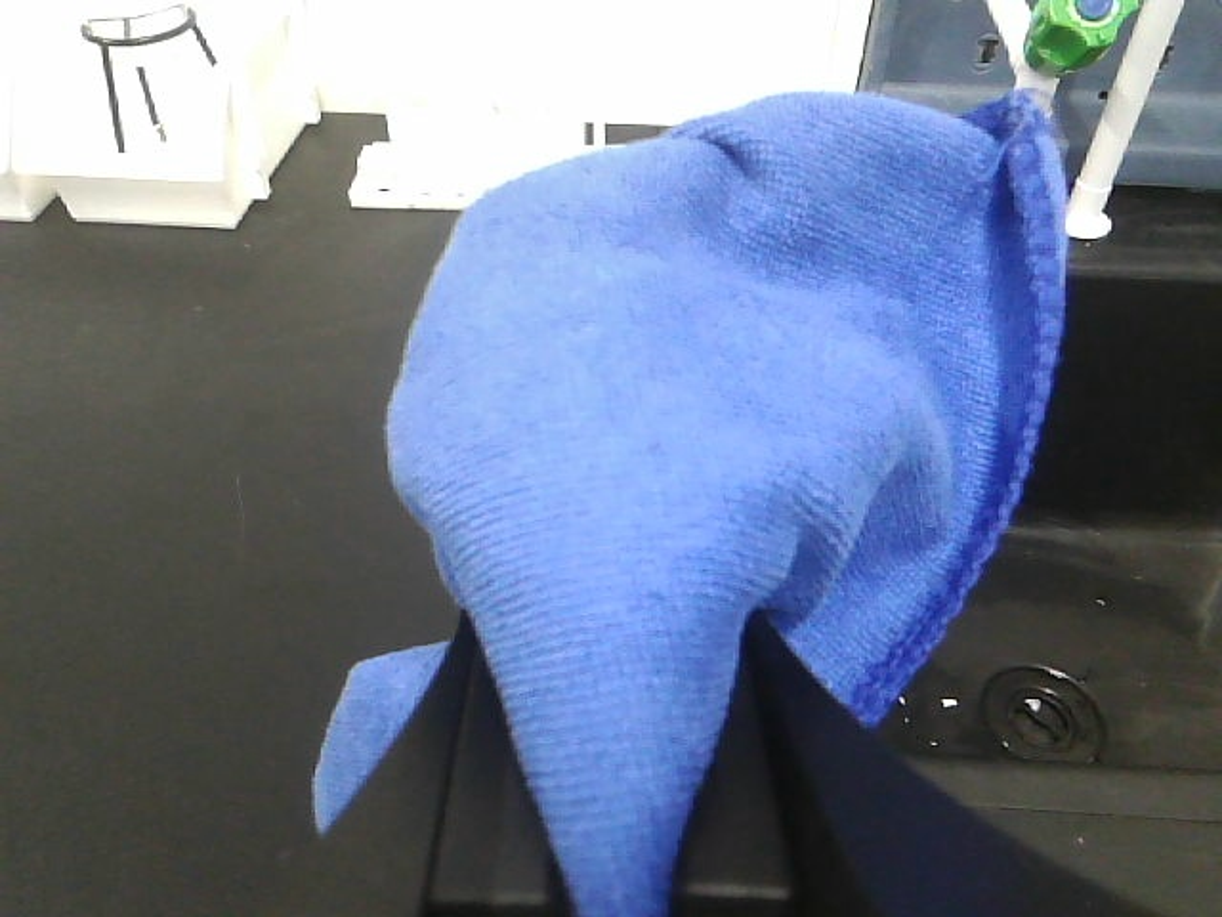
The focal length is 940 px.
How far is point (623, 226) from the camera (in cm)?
11.4
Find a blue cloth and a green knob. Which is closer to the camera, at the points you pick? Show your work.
Blue cloth: at (728, 363), depth ≈ 11.2 cm
Green knob: at (1072, 33), depth ≈ 44.1 cm
Depths: 11.2 < 44.1
Closer to the camera: blue cloth
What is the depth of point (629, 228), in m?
0.114
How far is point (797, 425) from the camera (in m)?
0.113
